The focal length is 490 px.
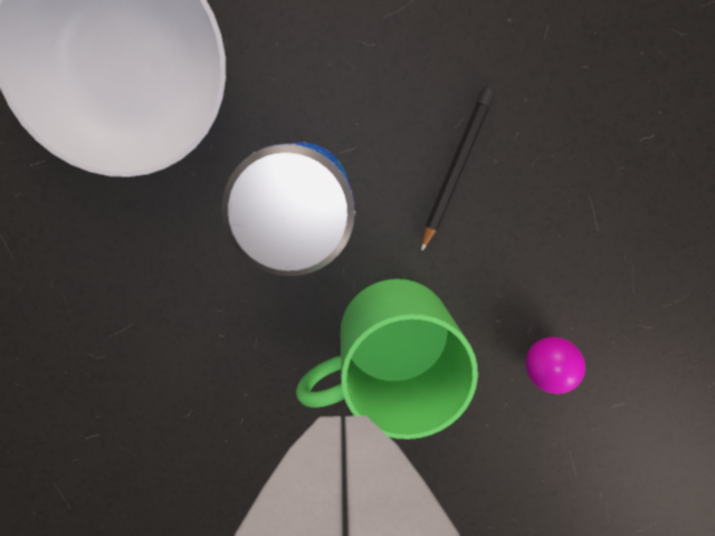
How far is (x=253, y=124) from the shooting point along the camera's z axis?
0.347m

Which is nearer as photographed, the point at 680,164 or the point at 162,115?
the point at 162,115

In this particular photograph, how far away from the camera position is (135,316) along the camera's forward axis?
379mm

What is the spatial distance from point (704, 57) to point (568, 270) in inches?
6.91

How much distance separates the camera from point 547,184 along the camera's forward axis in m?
0.367

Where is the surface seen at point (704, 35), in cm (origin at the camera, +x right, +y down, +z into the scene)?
(24.3, -16.3, 34.5)

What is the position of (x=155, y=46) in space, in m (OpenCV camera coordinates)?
(-0.134, -0.148, 0.328)

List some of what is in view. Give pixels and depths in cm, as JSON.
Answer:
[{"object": "mug", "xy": [399, 362], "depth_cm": 39.4}, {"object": "bowl", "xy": [113, 78], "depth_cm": 33.2}, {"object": "can", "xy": [288, 209], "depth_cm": 24.2}, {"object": "ball", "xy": [554, 365], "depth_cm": 36.2}]

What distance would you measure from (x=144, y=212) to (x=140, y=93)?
83 millimetres

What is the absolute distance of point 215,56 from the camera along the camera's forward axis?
31.3 centimetres

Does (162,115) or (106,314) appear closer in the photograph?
(162,115)

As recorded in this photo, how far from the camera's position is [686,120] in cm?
35.9

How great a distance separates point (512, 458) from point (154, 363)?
0.310 meters

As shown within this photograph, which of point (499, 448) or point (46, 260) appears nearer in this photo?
point (46, 260)

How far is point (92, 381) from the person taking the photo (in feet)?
1.284

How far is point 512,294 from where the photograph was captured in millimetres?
388

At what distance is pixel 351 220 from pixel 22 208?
0.262m

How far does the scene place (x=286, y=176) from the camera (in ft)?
0.780
